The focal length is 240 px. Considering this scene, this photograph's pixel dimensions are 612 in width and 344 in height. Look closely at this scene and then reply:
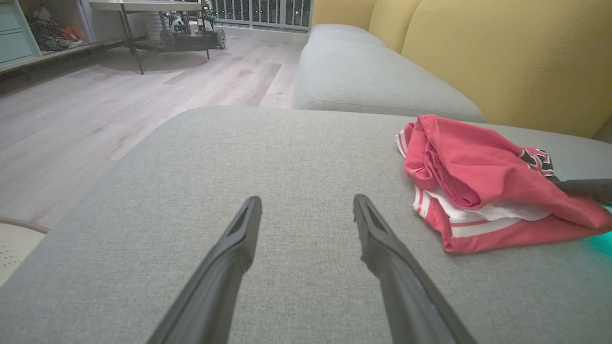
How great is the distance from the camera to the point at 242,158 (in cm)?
31.4

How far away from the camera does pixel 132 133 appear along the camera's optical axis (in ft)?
3.598

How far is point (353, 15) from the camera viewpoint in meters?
2.360

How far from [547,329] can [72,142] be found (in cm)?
150.9

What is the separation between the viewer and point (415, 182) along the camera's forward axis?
0.876 ft

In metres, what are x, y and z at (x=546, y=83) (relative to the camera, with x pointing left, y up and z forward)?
(-0.631, 0.208, 0.573)

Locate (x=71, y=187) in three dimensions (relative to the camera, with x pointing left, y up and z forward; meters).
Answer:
(0.838, -0.085, 0.807)

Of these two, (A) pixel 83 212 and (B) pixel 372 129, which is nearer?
(A) pixel 83 212

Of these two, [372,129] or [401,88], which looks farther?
[401,88]

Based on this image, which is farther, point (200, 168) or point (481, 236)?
point (200, 168)

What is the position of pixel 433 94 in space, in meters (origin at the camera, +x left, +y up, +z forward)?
(-0.398, 0.213, 0.711)

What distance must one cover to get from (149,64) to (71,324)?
7.757 ft

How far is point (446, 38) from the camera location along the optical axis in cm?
98.1

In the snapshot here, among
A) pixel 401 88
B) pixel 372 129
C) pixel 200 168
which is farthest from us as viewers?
pixel 401 88

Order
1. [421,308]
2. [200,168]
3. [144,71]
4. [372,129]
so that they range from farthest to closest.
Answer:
[144,71] → [372,129] → [200,168] → [421,308]

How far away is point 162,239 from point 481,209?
0.978ft

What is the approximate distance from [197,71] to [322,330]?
2.144 m

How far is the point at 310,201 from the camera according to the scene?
25.4 centimetres

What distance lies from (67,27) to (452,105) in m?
2.666

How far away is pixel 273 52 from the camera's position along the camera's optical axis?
8.812ft

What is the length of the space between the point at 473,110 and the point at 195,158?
2.554ft

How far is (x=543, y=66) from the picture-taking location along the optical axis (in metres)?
0.563

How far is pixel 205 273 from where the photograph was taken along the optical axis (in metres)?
0.064
